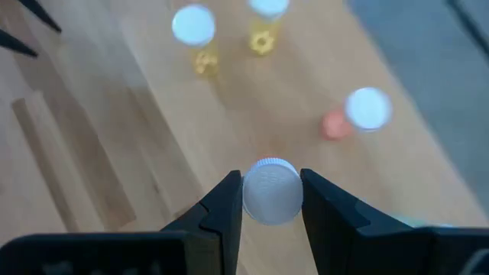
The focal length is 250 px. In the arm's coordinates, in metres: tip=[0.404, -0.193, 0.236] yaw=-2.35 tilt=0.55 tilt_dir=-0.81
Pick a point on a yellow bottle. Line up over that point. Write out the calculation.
Yellow bottle: pixel (192, 24)
Going straight down, the gripper lands at: (273, 180)
Offset right in the image ≈ -0.046 m
Offset up in the image ≈ 0.098 m
Image right, in the arm's axes = (cos(yaw), sin(yaw)) = (cos(-2.35), sin(-2.35)) = (-0.703, -0.711)
Image up, in the arm's axes = (-sin(yaw), cos(yaw)) = (0.711, -0.703)
Move = offset right · image right + offset up · image up = -0.046 · (-0.703, -0.711) + 0.098 · (0.711, -0.703) = (0.102, -0.036) m
Target = tip + move = (0.404, -0.193) + (0.102, -0.036) = (0.506, -0.229) m
Length of the move = √(0.102² + (-0.036)²) = 0.108 m
Lined up to begin with (within 0.02 m)? 0.108 ≥ 0.02, so no
